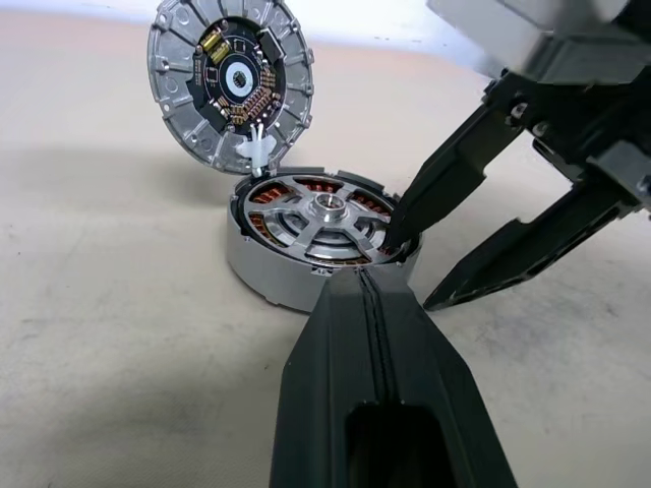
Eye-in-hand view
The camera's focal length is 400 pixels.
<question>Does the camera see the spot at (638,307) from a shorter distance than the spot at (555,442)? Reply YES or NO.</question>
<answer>NO</answer>
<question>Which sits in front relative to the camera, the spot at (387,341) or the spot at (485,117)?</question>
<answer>the spot at (387,341)</answer>
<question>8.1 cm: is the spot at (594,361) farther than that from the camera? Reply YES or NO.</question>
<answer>YES</answer>
